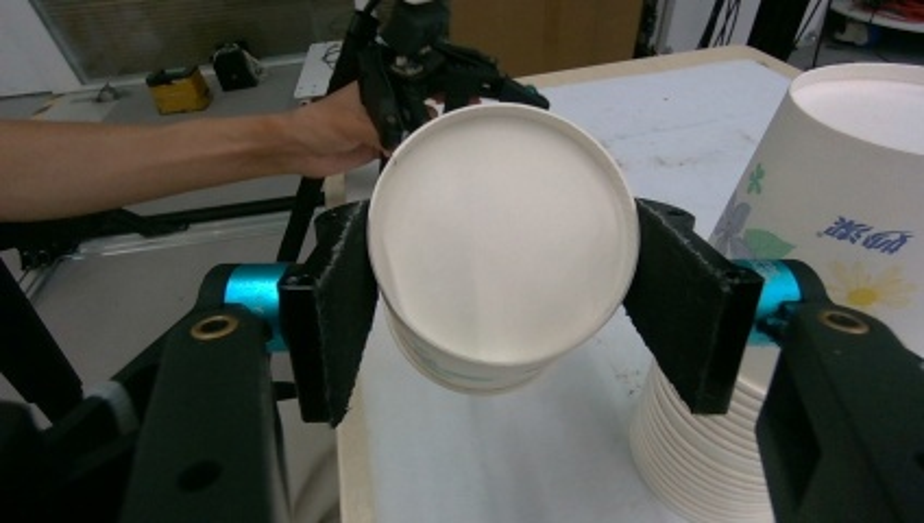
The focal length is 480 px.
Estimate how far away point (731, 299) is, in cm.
7.3
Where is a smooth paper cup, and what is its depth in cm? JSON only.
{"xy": [504, 221], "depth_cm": 9.9}
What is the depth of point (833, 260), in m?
0.115
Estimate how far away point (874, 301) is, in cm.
11.5
